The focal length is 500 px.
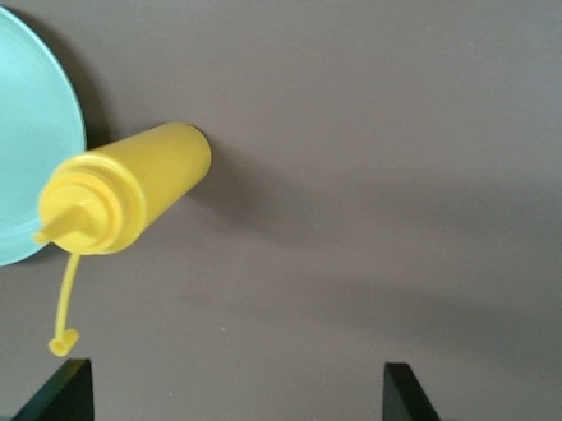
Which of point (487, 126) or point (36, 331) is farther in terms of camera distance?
point (36, 331)

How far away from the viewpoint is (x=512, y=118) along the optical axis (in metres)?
0.32

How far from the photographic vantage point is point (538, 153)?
32.3cm

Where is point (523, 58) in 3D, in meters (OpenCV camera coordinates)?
(0.152, -0.096, 0.307)

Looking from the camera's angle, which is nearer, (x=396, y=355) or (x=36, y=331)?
(x=396, y=355)

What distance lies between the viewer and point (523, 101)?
0.32m

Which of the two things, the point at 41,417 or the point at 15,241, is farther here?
the point at 15,241

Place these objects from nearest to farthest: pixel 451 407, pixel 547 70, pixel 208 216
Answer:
pixel 547 70
pixel 208 216
pixel 451 407

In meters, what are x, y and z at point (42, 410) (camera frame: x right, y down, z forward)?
(-0.058, 0.048, 0.120)

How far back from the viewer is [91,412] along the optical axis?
0.15m

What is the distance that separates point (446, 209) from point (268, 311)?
150 millimetres

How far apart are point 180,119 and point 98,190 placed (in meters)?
0.15

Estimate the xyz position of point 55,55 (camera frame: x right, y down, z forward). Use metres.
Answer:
(-0.158, -0.109, 0.339)

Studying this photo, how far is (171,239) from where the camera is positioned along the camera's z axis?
37.0 centimetres

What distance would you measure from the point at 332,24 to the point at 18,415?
0.28 meters

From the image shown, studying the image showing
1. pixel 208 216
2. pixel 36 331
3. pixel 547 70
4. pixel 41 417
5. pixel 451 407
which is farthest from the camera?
pixel 36 331

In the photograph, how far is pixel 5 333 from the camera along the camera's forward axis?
41.5 cm

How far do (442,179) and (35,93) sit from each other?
288 mm

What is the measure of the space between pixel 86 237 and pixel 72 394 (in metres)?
0.09

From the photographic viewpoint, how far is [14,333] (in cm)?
41.4

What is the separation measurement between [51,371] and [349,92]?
1.106 ft

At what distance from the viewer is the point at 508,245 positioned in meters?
0.34

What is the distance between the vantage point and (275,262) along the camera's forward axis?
0.37 metres
